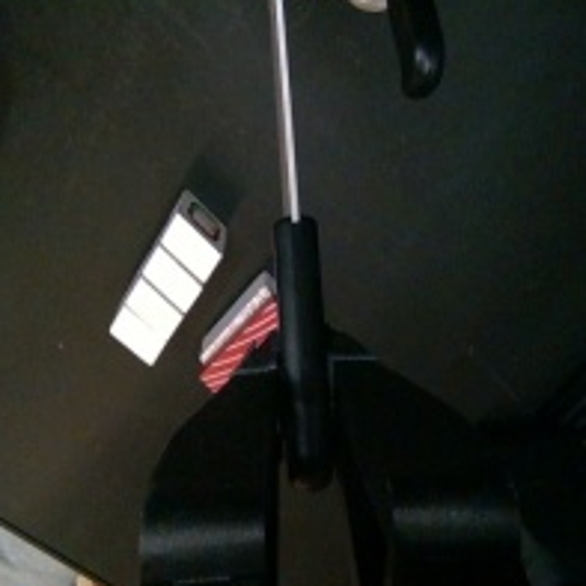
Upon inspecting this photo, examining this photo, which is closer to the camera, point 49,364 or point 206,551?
point 206,551

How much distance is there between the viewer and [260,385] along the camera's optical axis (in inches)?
4.12

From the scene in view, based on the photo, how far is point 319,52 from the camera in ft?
0.978

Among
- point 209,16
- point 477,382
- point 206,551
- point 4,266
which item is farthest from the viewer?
point 477,382

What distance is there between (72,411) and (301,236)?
1.140ft

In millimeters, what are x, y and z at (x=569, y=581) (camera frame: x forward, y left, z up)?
(371, -218, -171)

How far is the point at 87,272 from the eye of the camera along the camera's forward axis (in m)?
0.348

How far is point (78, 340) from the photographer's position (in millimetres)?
370

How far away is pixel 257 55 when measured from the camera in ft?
0.972

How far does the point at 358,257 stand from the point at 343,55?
0.356 feet

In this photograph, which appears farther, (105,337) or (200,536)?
(105,337)

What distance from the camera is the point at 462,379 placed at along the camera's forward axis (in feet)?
1.291

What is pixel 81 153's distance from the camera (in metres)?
0.315

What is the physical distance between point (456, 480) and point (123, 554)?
47.2 cm

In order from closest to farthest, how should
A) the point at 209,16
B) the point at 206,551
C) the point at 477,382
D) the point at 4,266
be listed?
the point at 206,551, the point at 209,16, the point at 4,266, the point at 477,382

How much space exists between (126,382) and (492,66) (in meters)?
0.326

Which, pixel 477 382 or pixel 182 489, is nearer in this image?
pixel 182 489

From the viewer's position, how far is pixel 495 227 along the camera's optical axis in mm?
346

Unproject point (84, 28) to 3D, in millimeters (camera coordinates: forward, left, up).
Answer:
(287, 130, 124)

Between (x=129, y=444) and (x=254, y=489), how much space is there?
1.222ft

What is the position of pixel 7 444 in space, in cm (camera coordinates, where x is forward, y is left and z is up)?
(40.8, 25.7, -10.2)

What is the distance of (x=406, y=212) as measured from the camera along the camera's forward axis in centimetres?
33.9

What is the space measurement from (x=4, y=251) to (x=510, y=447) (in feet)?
1.420
